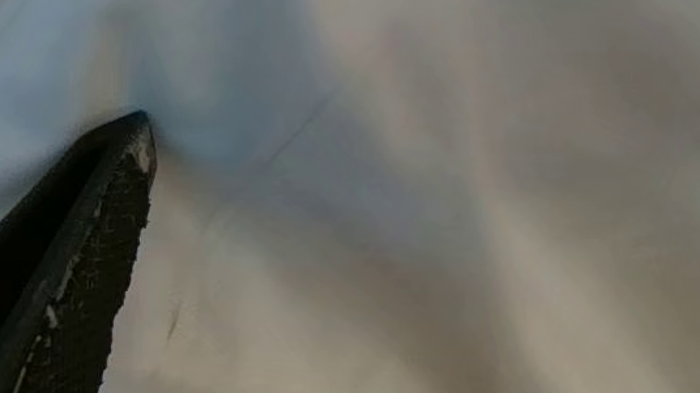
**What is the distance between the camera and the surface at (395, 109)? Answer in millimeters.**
138 mm

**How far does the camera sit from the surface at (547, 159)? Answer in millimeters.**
148 mm

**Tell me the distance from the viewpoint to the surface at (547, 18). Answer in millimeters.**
136 mm

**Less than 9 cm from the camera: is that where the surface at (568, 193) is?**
No

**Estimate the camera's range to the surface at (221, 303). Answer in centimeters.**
15.6 cm

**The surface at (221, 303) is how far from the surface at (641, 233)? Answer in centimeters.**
7.9 cm

